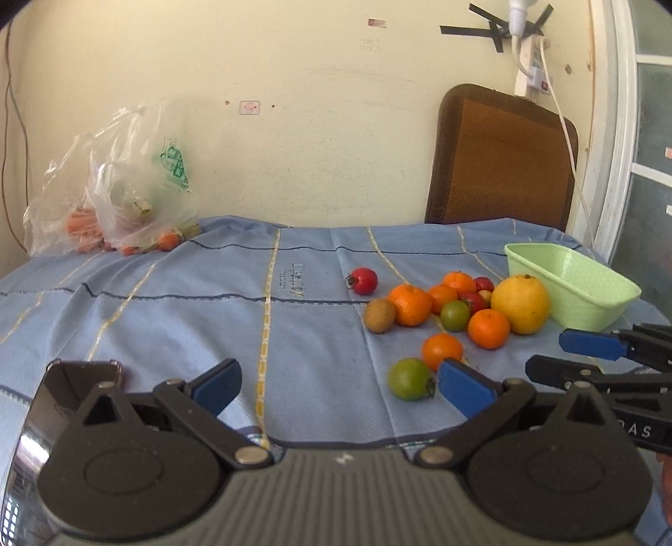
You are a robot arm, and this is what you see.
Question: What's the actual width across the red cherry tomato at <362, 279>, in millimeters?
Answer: 30 mm.

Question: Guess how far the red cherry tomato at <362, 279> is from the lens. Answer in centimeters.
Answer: 31.8 cm.

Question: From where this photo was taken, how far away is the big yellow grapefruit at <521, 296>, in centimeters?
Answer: 25.8 cm.

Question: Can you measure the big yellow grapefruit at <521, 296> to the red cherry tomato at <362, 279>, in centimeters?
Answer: 15.9 cm.

